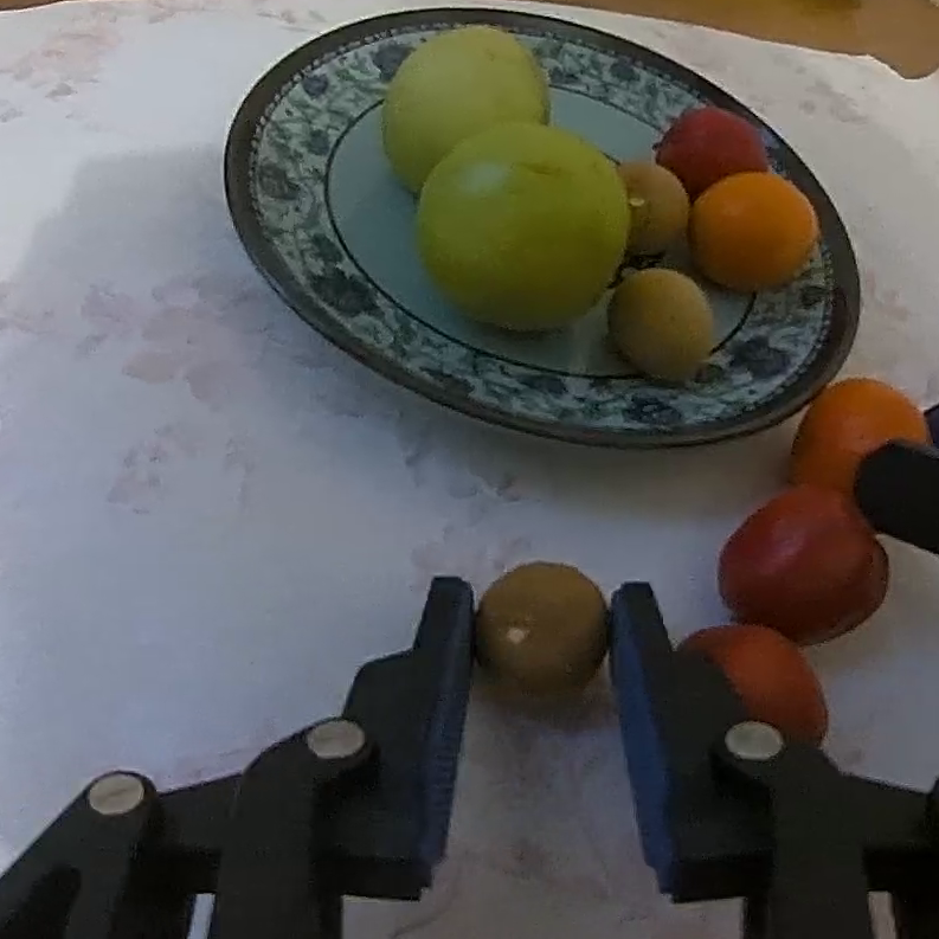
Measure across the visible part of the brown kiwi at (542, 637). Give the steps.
True span ≈ 2.3 cm
Opposite edges: (542, 561), (542, 696)
Span in pixels = 696 - 561 = 135 px
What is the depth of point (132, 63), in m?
0.206
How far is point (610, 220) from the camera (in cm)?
14.1
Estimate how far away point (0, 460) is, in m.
0.120
